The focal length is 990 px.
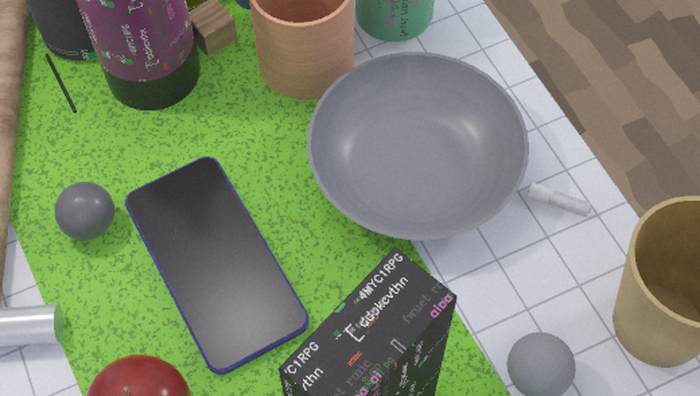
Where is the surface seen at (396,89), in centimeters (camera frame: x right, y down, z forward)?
(3.5, -8.3, 76.0)

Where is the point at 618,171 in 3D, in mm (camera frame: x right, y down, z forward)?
(426, -42, 1607)

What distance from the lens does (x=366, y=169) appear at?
2.425 ft

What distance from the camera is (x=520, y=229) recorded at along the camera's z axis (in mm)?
721

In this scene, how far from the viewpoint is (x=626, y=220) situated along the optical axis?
72.4 centimetres

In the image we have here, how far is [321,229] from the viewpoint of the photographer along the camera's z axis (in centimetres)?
72.0

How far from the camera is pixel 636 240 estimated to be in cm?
61.0

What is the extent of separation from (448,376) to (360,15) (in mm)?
295

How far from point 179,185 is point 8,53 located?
18.2 cm

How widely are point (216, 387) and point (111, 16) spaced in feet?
0.86

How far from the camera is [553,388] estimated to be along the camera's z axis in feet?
2.08

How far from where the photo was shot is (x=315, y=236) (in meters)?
0.72

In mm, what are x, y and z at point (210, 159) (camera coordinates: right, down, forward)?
(-105, -29, 739)

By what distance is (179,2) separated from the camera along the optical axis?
2.287ft

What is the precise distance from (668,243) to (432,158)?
0.18 meters

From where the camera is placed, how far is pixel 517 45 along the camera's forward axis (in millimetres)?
1727
